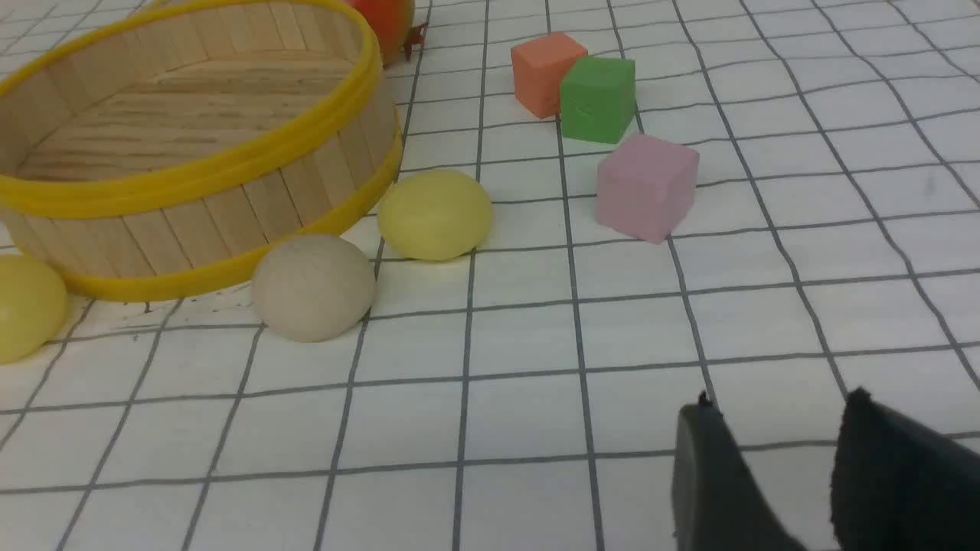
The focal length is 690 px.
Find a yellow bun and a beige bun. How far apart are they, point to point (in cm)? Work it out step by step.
Yellow bun: at (436, 215), depth ≈ 31.7 cm
Beige bun: at (312, 288), depth ≈ 29.1 cm
Difference in the image plane ≈ 5.9 cm
Depth difference = 31.7 - 29.1 = 2.6 cm
Total distance = √(difference in the image plane² + depth difference²) = √(5.9² + 2.6²) = 6.4 cm
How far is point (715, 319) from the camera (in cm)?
28.9
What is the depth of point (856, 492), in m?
0.102
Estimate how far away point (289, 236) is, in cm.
34.4
